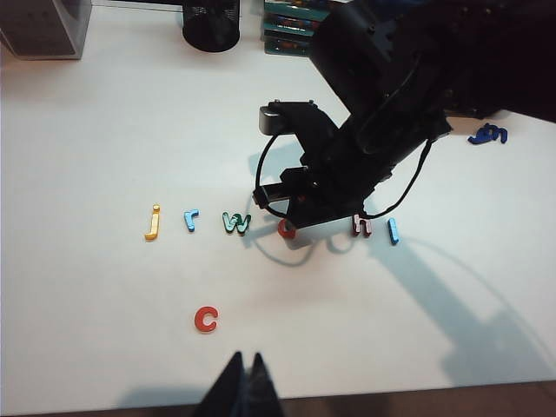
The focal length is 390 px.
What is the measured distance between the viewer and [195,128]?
503 mm

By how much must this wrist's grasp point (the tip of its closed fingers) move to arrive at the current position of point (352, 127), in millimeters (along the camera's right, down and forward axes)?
(61, -101, 208)

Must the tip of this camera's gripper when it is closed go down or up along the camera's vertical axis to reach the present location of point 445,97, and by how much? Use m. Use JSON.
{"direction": "up", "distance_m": 0.099}

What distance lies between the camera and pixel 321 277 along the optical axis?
1.398ft

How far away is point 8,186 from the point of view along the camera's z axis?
43.0 cm

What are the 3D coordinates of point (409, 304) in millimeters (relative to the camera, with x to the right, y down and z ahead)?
(133, 102, 425)

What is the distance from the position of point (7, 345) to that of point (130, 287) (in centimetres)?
11.3

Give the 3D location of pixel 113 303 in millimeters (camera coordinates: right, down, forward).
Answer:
(-167, 91, 385)

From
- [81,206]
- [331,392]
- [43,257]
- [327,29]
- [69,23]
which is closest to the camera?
[327,29]

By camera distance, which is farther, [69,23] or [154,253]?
[69,23]

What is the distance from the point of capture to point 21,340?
359mm

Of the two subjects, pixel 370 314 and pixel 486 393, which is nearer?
pixel 370 314

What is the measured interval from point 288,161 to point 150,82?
217 millimetres

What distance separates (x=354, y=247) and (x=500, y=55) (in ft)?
0.95

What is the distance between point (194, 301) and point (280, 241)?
112 mm

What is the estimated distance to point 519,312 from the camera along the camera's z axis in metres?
0.44

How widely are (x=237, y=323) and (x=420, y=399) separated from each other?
0.691 ft

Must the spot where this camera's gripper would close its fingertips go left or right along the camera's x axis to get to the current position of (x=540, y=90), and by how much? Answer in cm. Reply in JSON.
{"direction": "right", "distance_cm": 12.5}

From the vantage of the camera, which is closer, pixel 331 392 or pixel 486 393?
pixel 331 392

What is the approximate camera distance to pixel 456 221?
0.48 metres

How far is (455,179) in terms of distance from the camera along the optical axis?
0.52 metres

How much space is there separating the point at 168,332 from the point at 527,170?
19.78 inches

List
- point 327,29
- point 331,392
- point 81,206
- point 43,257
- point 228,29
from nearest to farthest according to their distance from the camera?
point 327,29, point 331,392, point 43,257, point 81,206, point 228,29

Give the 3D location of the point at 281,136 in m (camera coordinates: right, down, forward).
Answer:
(-0.006, -0.095, 0.514)

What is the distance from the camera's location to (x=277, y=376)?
37.2 cm

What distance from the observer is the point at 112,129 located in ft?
1.59

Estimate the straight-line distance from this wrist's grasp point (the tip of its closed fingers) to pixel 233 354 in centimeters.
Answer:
30.2
